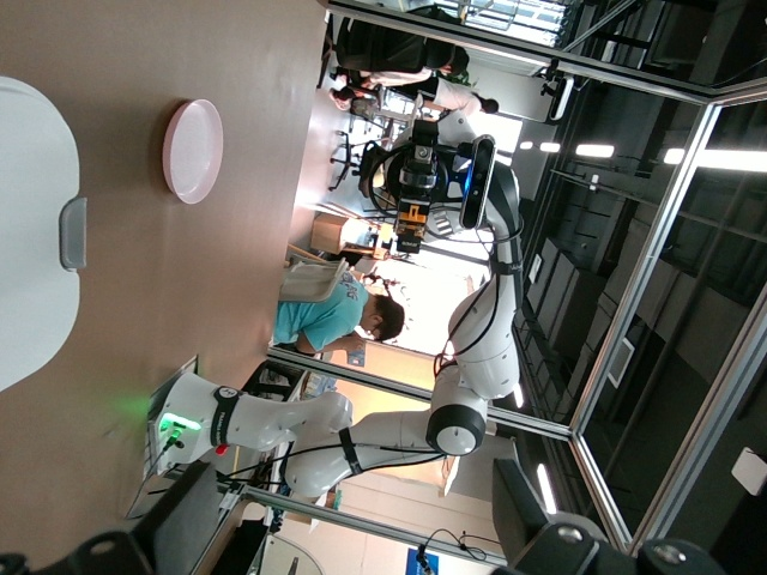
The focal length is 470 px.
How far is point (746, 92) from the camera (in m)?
1.15
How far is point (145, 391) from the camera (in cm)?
87.6
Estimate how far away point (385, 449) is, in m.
0.87
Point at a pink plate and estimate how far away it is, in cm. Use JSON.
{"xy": [193, 150], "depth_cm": 80.7}
